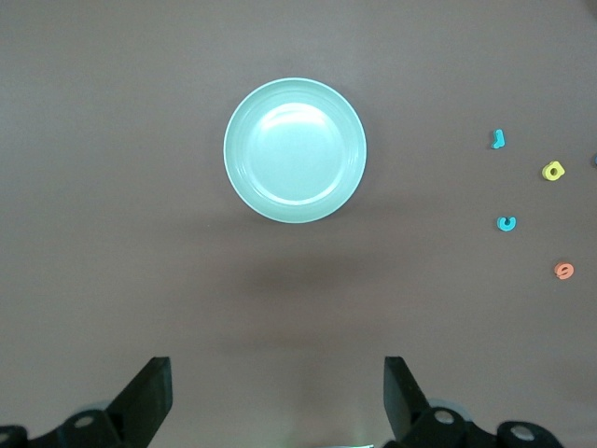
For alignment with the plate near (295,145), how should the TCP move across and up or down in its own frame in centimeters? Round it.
right by 0 centimetres and up by 15 centimetres
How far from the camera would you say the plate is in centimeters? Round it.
about 51 centimetres
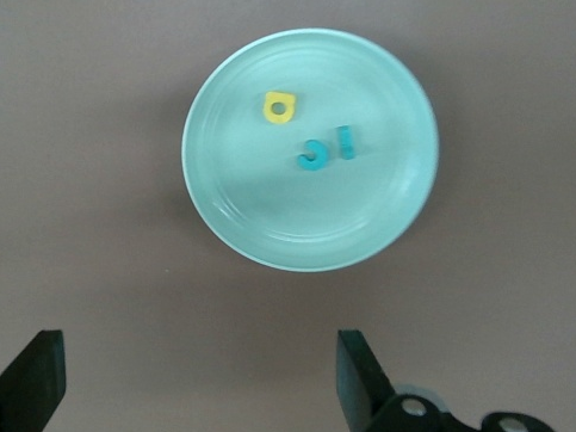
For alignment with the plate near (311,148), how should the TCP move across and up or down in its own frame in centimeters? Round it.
right by 7 centimetres and up by 6 centimetres
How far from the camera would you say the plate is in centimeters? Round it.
about 37 centimetres
